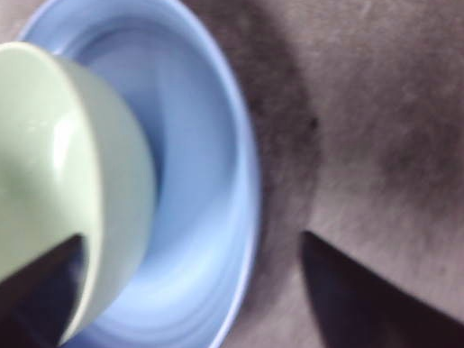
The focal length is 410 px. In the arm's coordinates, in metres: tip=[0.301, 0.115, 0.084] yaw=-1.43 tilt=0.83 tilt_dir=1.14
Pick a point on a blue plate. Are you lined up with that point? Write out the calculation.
Blue plate: at (114, 22)
Where the gripper would land if lowered straight down: (250, 233)
Gap right in the image ≈ -0.085 m
Gap up in the image ≈ 0.097 m
Image right, in the arm's axes = (cos(yaw), sin(yaw)) = (cos(-1.43), sin(-1.43)) = (0.140, -0.990)
Image up, in the arm's axes = (-sin(yaw), cos(yaw)) = (0.990, 0.140)
Move = gap right × image right + gap up × image up = -0.085 × (0.140, -0.990) + 0.097 × (0.990, 0.140) = (0.084, 0.098) m
Target = tip + move = (0.301, 0.115) + (0.084, 0.098) = (0.385, 0.213) m
Length of the move = √(0.084² + 0.098²) = 0.129 m
Lined up (within 0.02 m)? 0.129 ≥ 0.02, so no
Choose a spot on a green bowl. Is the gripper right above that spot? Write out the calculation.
Green bowl: at (50, 161)
Where the gripper would land if lowered straight down: (250, 233)
Gap right in the image ≈ -0.143 m
Gap up in the image ≈ 0.025 m
Image right, in the arm's axes = (cos(yaw), sin(yaw)) = (cos(-1.43), sin(-1.43)) = (0.140, -0.990)
Image up, in the arm's axes = (-sin(yaw), cos(yaw)) = (0.990, 0.140)
Move = gap right × image right + gap up × image up = -0.143 × (0.140, -0.990) + 0.025 × (0.990, 0.140) = (0.005, 0.145) m
Target = tip + move = (0.301, 0.115) + (0.005, 0.145) = (0.306, 0.260) m
Length of the move = √(0.005² + 0.145²) = 0.145 m
Lined up (within 0.02 m)? 0.145 ≥ 0.02, so no
